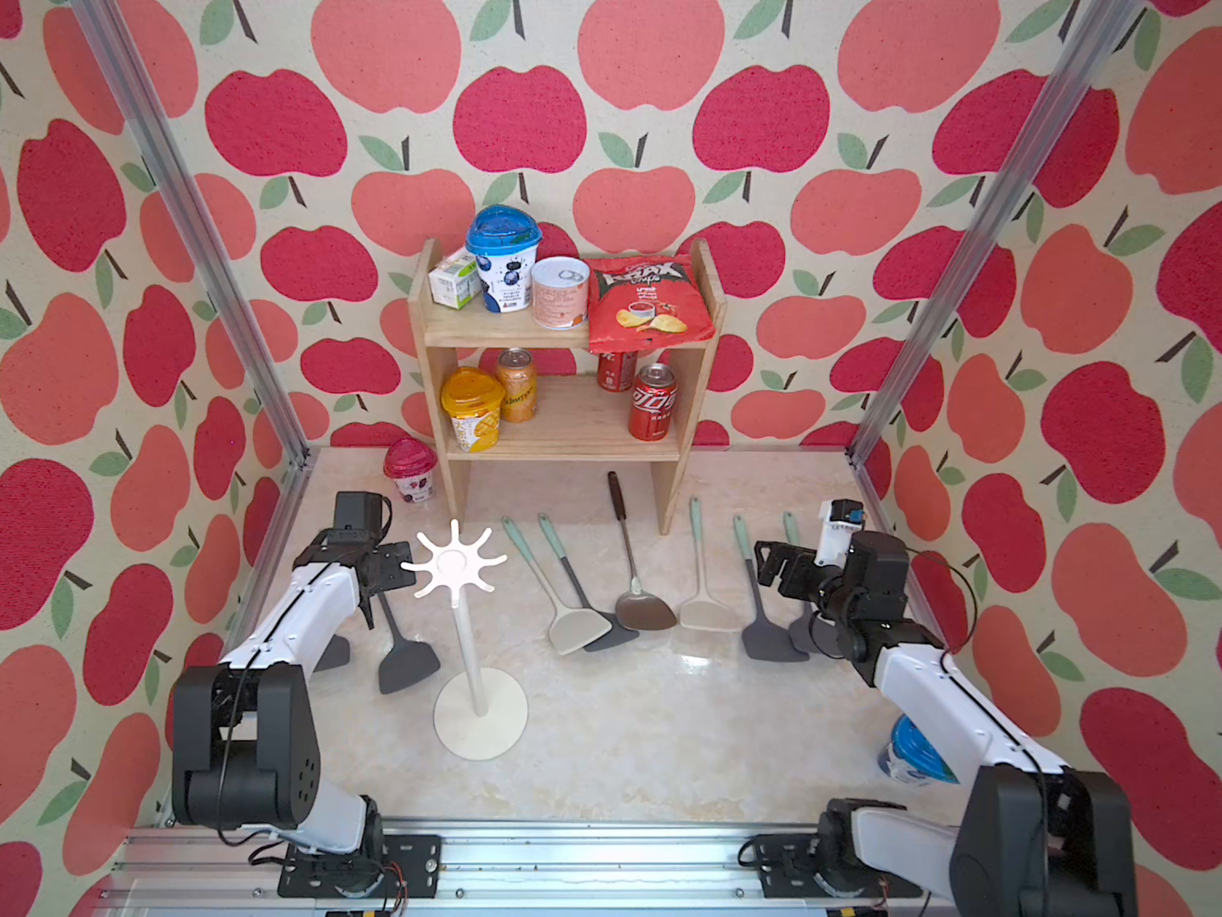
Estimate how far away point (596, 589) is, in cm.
103.2
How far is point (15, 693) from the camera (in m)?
0.603
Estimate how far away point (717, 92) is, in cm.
79.8
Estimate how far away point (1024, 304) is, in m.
0.852
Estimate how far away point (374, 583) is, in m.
0.702
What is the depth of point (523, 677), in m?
0.918
